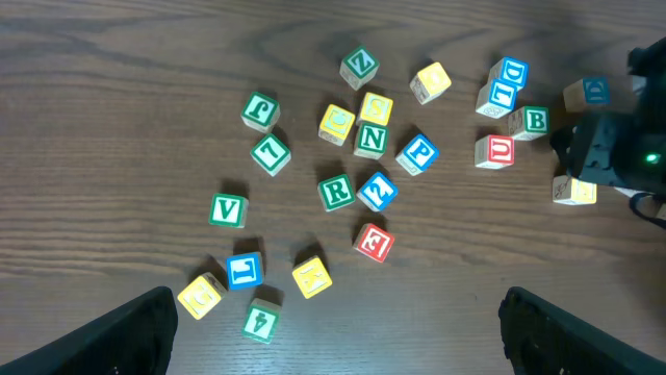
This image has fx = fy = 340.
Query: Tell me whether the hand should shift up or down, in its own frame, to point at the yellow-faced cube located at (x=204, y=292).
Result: It's down.
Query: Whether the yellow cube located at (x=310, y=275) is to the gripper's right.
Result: No
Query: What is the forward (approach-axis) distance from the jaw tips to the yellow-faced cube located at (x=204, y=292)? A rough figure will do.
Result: 17 cm from the fingertips.
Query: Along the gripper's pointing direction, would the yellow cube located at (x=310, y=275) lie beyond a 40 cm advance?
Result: No
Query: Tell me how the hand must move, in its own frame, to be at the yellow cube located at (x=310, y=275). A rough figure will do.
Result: The gripper should go 2 cm left, 15 cm down and 19 cm forward.
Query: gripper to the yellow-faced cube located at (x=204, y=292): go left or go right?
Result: Left, no doubt.
